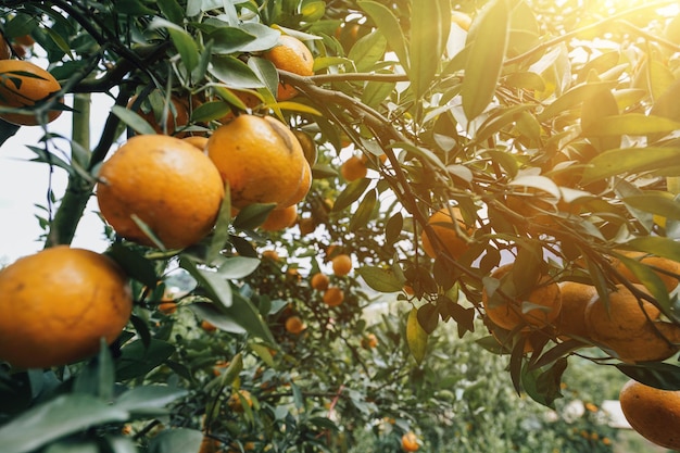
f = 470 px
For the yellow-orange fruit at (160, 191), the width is sixty-six millimetres.
